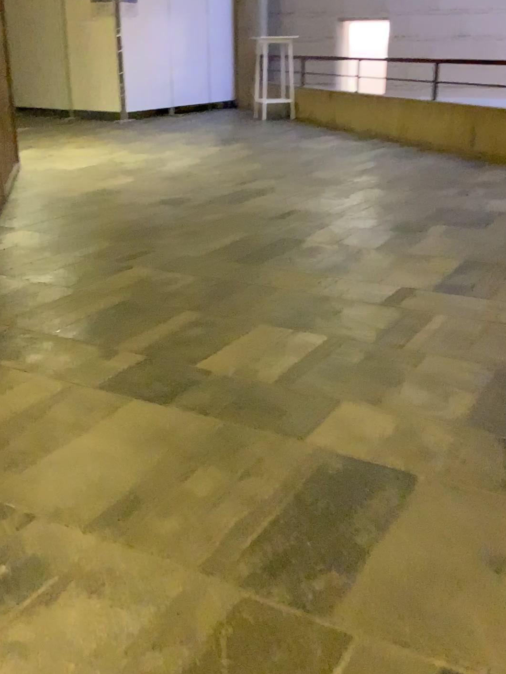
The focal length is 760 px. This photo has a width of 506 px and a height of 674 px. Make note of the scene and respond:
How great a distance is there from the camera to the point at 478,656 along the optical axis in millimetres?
1382

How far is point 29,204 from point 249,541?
12.5 feet

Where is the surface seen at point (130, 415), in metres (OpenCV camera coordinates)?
(-0.36, 0.24, 2.28)

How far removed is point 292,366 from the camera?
2.61 metres

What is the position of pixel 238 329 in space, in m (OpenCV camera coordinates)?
(-0.06, -0.03, 2.94)

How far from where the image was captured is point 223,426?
2211 millimetres

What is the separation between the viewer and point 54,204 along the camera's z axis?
4969 millimetres

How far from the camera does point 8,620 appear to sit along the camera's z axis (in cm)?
148

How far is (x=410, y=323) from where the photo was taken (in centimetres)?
300

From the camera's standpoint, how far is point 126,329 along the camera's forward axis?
296 centimetres

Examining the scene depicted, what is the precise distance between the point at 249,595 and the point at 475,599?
0.45 m

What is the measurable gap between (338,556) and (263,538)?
0.57 ft

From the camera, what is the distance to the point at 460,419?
2.24 meters

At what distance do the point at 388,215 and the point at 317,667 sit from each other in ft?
12.3

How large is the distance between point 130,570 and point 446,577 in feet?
2.15

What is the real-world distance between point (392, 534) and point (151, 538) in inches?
21.2

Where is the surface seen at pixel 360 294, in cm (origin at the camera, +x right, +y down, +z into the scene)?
(47, -19, 335)

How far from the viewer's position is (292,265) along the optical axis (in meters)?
3.79
